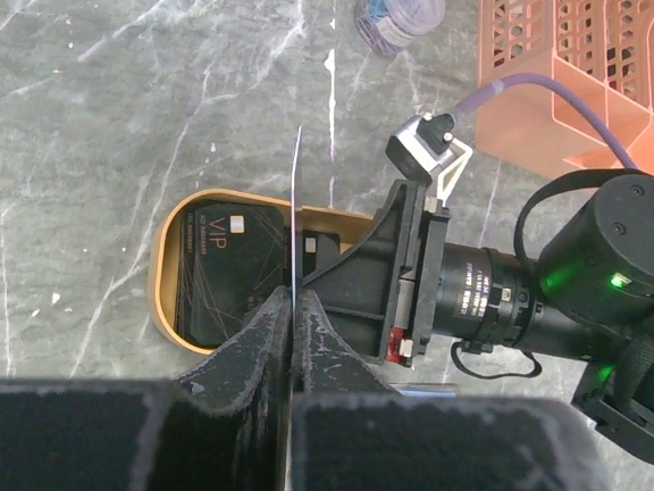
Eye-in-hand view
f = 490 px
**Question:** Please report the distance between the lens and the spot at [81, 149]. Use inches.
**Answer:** 12.1 in

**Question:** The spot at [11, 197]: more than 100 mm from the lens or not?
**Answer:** yes

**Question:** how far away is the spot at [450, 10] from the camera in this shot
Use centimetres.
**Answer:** 50.3 cm

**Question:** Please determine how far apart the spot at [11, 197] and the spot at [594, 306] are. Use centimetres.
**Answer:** 32.5 cm

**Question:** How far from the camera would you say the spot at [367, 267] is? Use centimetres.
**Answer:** 27.0 cm

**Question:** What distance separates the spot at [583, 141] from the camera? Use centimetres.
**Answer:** 45.6 cm

